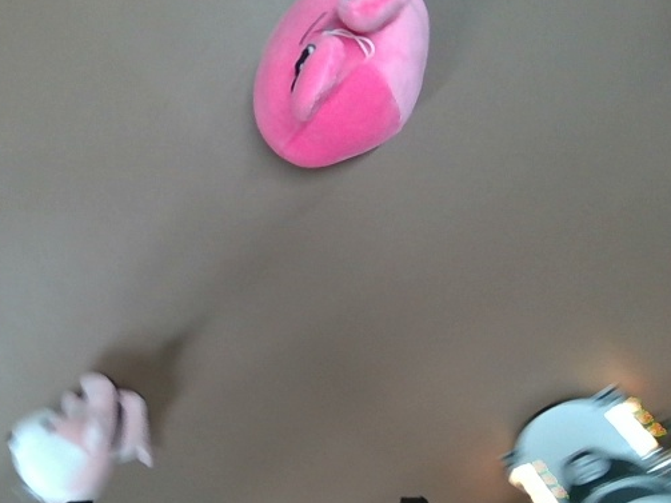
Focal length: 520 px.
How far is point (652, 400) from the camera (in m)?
0.731
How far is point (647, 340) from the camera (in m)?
0.692
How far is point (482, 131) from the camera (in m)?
0.584
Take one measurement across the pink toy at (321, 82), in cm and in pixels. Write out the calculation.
Physical span ≈ 15.3 cm
Edges: (255, 82), (420, 82)
Span in pixels = 420 - 255 = 165 px
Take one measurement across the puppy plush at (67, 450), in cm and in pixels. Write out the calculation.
Physical span ≈ 18.0 cm
Edges: (21, 479), (144, 404)
Span in pixels = sqrt((144 - 21)^2 + (479 - 404)^2) = 144 px
